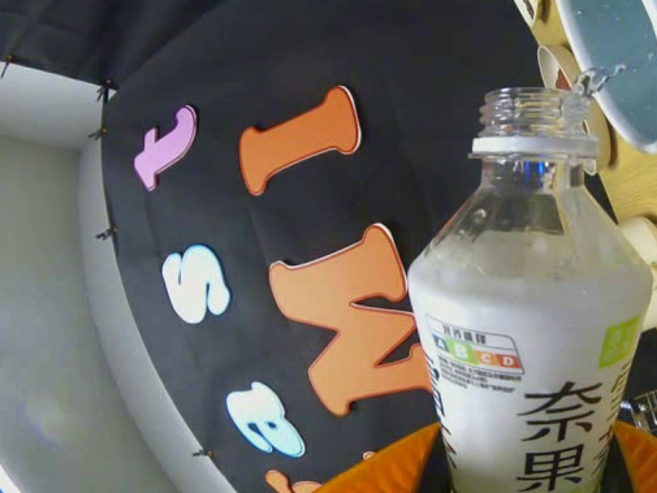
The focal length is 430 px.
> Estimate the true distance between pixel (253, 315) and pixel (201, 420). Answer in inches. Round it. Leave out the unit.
20
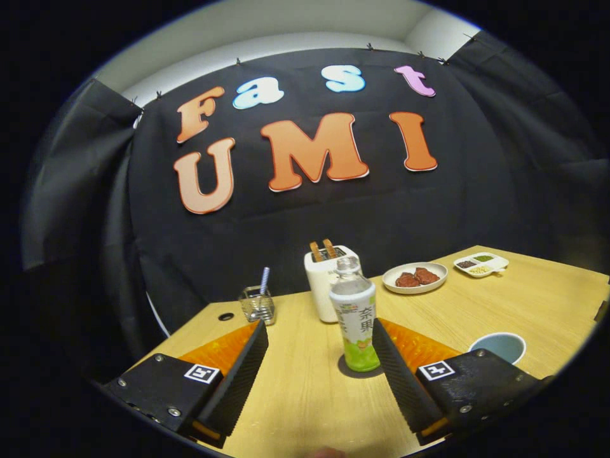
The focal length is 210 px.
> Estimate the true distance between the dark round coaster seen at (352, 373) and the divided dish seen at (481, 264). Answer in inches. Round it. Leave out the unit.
20
